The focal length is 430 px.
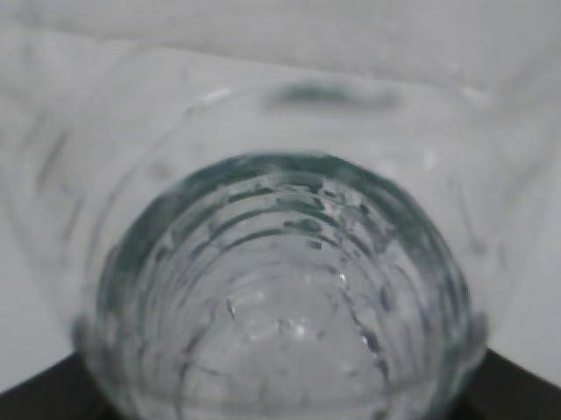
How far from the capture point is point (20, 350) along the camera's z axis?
21.4 cm

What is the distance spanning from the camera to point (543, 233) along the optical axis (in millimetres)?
274

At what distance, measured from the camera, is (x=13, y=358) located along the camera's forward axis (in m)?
0.210

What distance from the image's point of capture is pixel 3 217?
10.72 inches

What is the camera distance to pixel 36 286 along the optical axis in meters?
0.244

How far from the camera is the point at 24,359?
8.27 inches

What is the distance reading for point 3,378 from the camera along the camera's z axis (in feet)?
0.664

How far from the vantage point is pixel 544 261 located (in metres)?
0.257

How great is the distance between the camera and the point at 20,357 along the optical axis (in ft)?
0.692
